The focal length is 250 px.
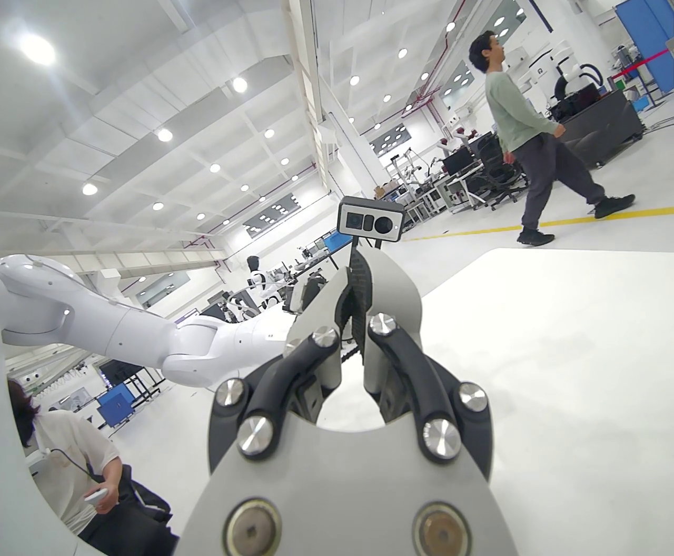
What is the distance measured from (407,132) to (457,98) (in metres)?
1.270

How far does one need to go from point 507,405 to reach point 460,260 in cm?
264.6

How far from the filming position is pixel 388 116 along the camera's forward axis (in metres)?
5.931

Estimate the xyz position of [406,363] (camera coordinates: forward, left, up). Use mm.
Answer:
(74, -21, -29)

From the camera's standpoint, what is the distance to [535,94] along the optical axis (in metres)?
2.977

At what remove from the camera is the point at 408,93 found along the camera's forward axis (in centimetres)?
560.1

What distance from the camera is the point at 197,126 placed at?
133.55 inches

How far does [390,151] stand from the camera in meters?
5.967

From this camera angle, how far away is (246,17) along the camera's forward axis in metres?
2.489

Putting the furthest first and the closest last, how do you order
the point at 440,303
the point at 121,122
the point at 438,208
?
the point at 438,208, the point at 121,122, the point at 440,303

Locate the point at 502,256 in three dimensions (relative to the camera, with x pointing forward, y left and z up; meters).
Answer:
(0.572, -0.387, 0.019)

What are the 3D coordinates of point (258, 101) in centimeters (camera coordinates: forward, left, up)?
(371.0, 117.7, 246.8)

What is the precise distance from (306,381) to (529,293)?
451 mm

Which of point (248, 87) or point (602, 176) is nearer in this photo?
point (602, 176)

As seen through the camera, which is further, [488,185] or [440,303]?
[488,185]

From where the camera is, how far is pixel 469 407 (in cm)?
6.5

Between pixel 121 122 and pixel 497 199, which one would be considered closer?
pixel 121 122

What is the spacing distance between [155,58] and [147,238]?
3667mm

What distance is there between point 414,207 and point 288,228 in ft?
9.352

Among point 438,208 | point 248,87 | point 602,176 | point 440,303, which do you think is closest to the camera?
point 440,303

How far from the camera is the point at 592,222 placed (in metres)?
1.680

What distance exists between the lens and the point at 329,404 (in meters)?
0.475

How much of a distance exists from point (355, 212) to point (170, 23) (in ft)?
11.222
